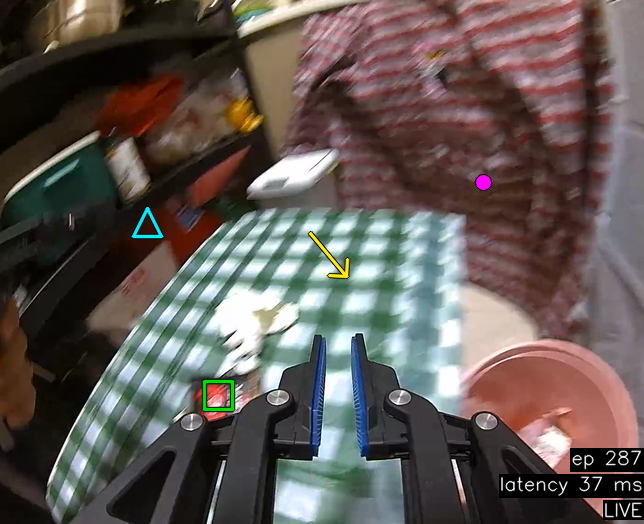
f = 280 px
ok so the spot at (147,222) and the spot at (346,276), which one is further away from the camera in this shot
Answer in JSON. {"value": "spot at (147,222)"}
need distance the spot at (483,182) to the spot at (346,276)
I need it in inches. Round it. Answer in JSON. {"value_in": 16}
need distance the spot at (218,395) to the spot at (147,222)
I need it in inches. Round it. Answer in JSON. {"value_in": 19}
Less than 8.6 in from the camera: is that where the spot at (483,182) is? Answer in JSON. {"value": false}
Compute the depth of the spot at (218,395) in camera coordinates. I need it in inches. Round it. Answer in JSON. {"value_in": 10}
